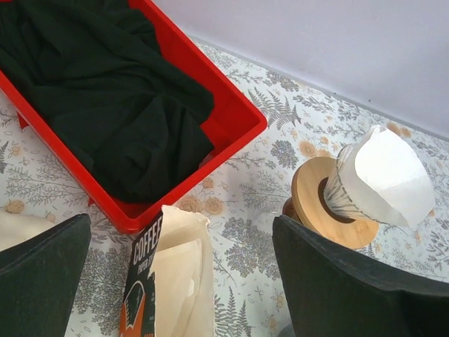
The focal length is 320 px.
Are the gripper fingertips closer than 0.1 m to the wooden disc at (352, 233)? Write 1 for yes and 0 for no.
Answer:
0
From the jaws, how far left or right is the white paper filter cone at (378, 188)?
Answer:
0.179 m right, more or less.
